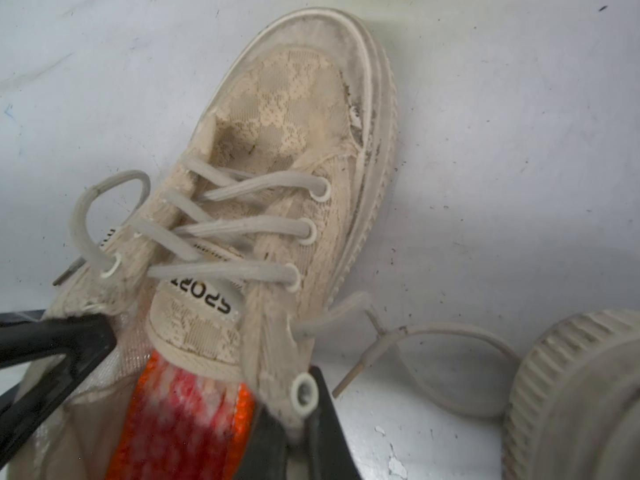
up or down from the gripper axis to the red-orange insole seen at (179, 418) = down
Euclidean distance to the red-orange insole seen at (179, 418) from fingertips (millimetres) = 53
